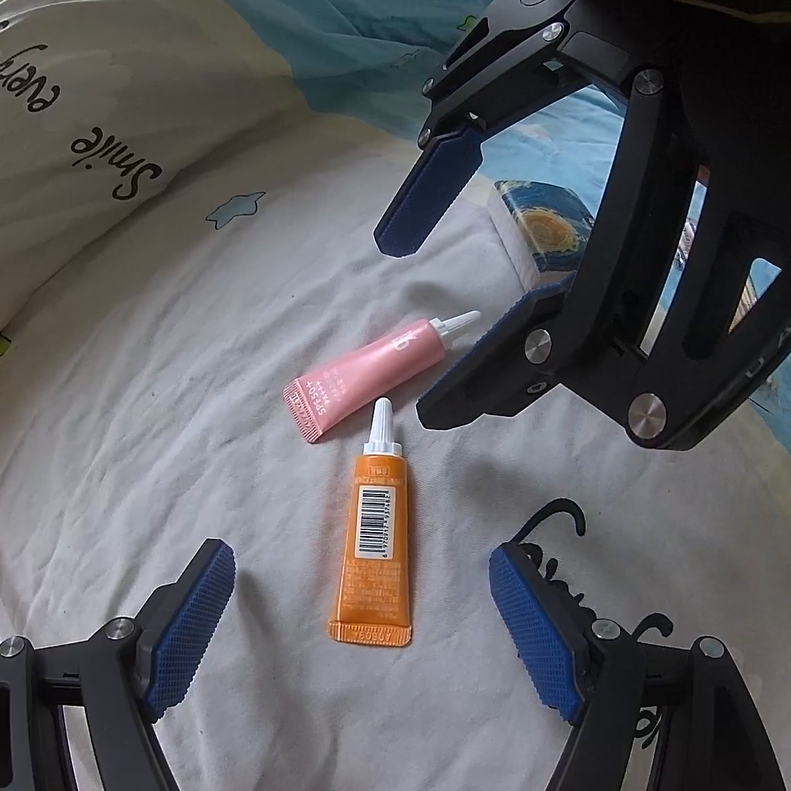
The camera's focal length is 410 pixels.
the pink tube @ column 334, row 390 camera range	137 millimeters
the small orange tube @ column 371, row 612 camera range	112 millimeters
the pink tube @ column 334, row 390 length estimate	57 millimeters
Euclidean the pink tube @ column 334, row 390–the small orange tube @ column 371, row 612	72 millimeters
